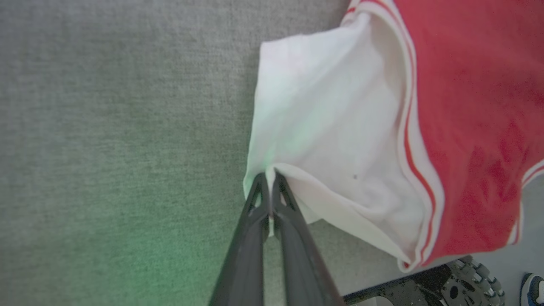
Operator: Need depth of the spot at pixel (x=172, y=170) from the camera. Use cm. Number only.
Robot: 9
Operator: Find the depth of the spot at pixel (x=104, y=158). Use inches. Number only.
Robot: 3
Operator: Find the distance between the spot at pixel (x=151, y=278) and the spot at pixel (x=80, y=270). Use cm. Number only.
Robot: 3
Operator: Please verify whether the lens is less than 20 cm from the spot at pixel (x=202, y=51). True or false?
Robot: true
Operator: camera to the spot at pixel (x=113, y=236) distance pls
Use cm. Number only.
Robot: 9
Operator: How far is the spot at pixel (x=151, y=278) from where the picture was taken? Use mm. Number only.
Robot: 95
